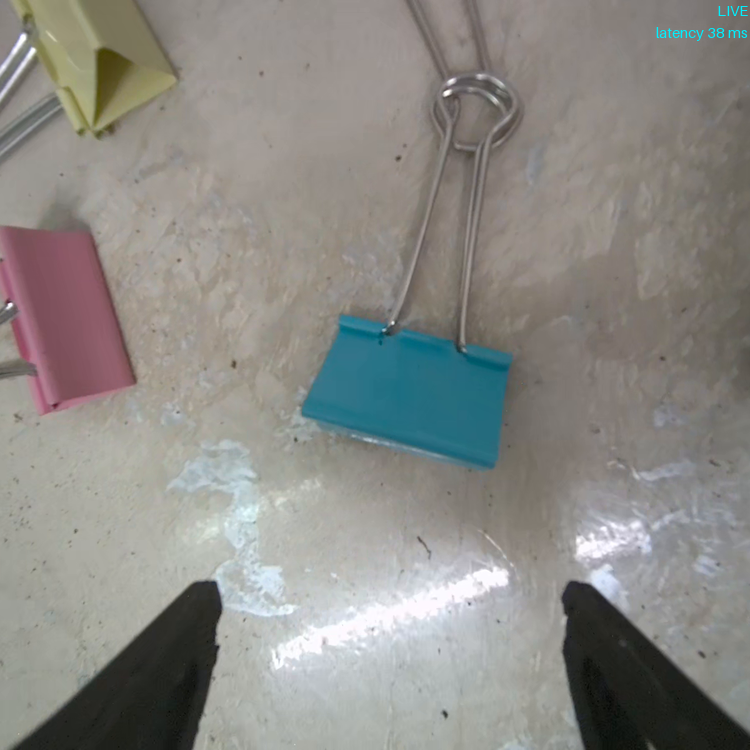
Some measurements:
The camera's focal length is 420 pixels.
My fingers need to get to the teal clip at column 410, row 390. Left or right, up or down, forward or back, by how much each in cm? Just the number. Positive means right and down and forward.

(0.5, -3.3, 3.7)

